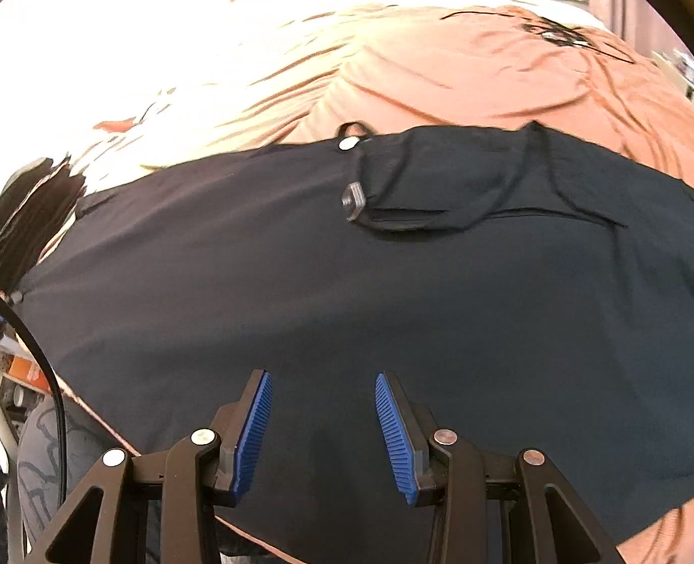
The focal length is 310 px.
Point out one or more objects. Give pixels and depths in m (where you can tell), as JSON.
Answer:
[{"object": "patterned trouser leg", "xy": [40, 453]}, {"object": "metal buckle", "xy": [353, 201], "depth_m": 0.194}]

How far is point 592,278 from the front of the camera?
13.7cm

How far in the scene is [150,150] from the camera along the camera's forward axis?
1.340 feet

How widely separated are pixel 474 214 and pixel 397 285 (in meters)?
0.064

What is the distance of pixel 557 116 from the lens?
0.243 m

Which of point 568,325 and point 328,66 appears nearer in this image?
point 568,325

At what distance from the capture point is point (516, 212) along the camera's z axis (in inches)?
6.62

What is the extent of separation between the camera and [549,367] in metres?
0.123

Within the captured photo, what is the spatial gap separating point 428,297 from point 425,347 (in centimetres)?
2.6

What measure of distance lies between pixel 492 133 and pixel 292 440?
0.235 meters

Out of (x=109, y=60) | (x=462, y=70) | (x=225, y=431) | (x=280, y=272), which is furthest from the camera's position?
(x=109, y=60)

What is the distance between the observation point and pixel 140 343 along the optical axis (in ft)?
0.561

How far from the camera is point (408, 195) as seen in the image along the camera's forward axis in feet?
0.619

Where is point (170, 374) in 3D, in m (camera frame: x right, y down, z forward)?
(-0.099, 0.052, 0.158)

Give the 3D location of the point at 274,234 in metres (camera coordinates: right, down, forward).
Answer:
(-0.046, -0.030, 0.199)

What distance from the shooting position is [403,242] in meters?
0.174

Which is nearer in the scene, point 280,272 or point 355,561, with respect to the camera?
point 355,561

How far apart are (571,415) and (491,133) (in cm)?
19.1
